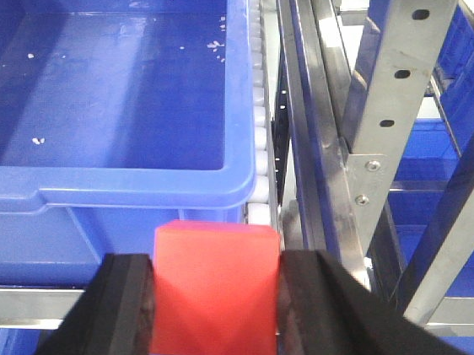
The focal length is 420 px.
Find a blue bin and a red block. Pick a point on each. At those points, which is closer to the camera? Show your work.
Blue bin: pixel (99, 122), depth: about 51.1 cm
Red block: pixel (215, 269), depth: about 10.9 cm
Comparison: 10.9 < 51.1
Closer to the camera: red block
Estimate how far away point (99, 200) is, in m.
0.237
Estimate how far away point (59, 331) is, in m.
0.082
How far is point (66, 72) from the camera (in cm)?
57.3
